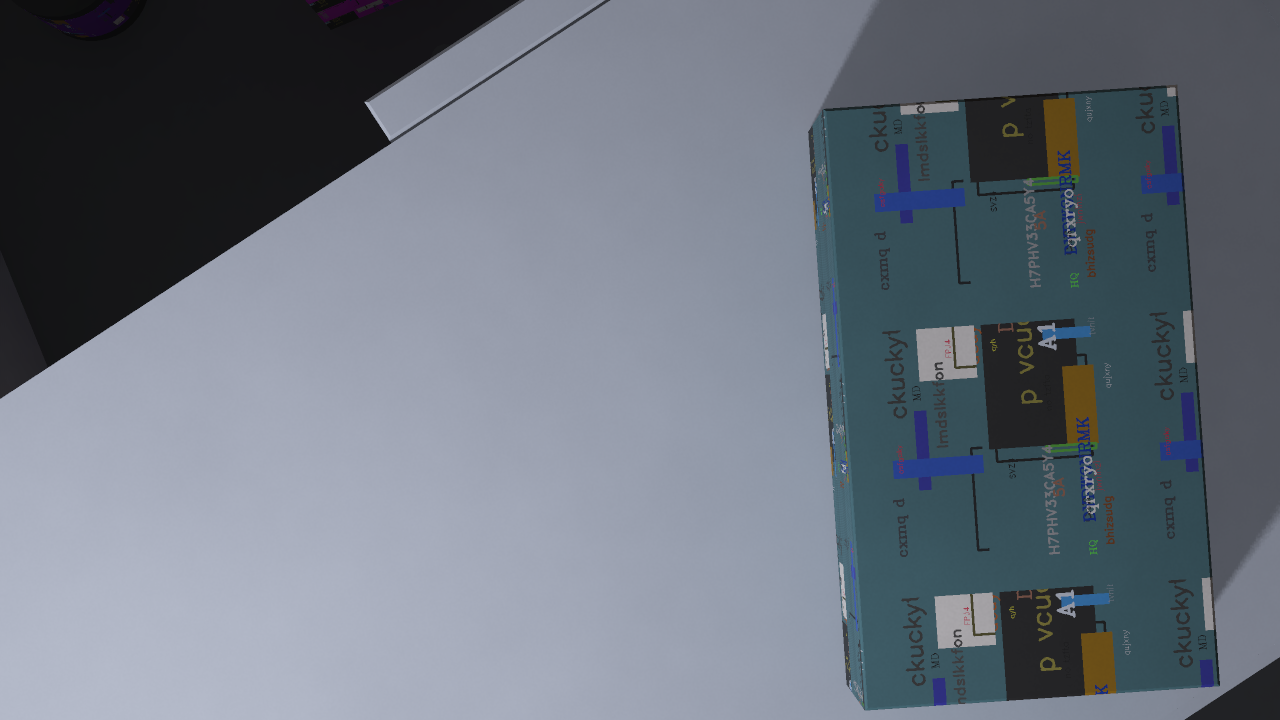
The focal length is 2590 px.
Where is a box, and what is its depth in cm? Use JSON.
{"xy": [1013, 398], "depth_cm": 70.8}
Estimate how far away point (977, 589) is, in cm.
70.8
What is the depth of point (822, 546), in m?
0.772
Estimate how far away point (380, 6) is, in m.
1.372
